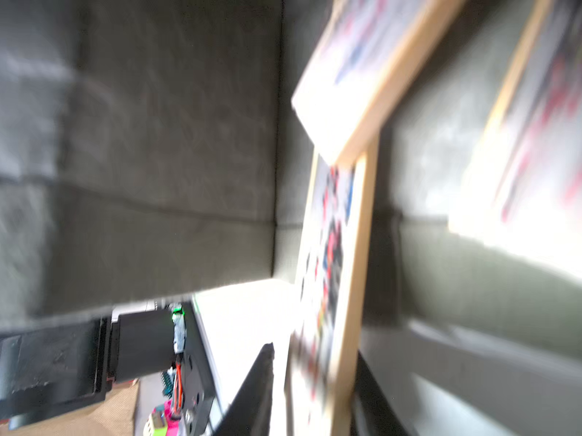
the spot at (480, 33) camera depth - 2.3 in
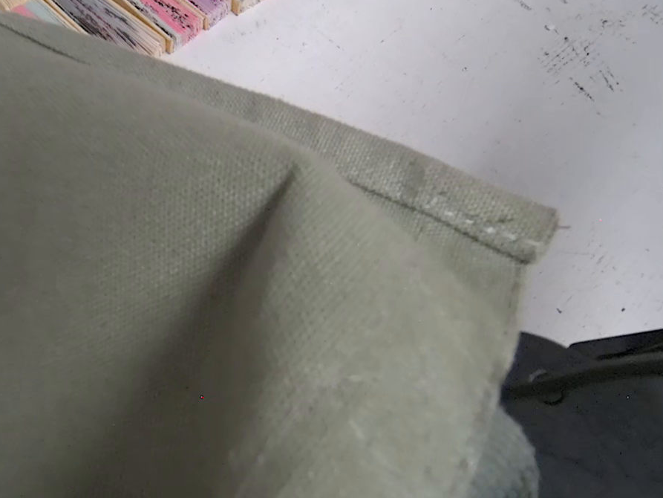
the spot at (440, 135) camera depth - 15.2 in
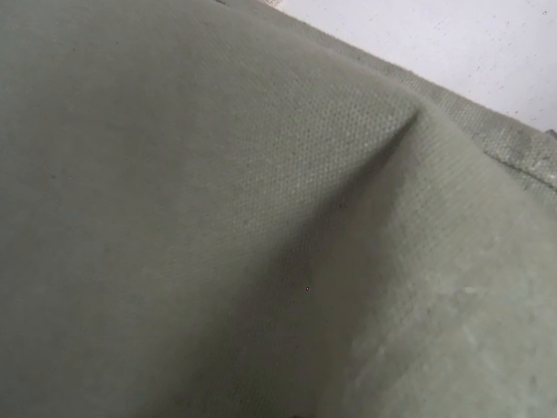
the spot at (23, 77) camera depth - 5.9 in
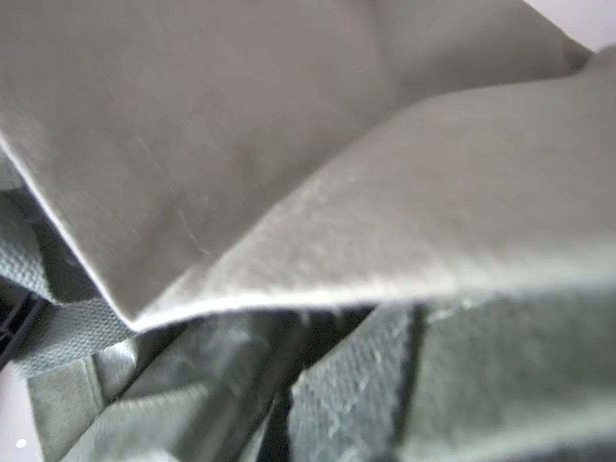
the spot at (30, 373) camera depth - 5.9 in
